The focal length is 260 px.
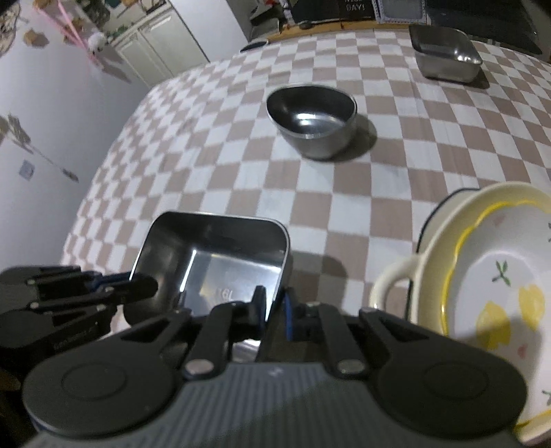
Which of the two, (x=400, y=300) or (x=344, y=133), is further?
(x=344, y=133)

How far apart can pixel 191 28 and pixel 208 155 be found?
72.72 inches

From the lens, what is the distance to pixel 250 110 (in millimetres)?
347

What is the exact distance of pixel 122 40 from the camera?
1.444 meters

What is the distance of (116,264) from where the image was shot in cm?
31.7

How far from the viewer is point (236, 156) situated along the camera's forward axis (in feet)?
1.022

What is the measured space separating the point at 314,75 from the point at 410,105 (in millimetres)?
158

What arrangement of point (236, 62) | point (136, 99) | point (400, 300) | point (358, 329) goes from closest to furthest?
point (358, 329) < point (400, 300) < point (236, 62) < point (136, 99)

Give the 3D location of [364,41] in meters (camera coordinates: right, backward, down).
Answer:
(0.154, -0.339, -0.340)

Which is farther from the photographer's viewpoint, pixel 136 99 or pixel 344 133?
pixel 136 99

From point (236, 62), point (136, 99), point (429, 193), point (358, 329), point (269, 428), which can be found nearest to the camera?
point (269, 428)

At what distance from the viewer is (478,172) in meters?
0.194

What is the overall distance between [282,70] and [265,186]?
0.245 meters

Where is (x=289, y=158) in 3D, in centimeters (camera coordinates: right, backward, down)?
(1.5, -28.0, -8.6)

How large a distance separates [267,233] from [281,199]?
0.085 metres

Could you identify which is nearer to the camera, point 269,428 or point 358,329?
point 269,428

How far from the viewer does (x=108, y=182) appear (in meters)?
0.426

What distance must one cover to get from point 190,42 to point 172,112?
171.7 cm

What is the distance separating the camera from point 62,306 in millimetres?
133

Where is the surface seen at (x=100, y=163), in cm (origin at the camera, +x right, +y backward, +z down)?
(-66.3, -77.6, -26.7)

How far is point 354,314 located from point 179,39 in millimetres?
2212

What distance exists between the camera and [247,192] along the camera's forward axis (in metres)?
0.281

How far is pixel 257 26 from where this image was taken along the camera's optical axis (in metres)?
1.510
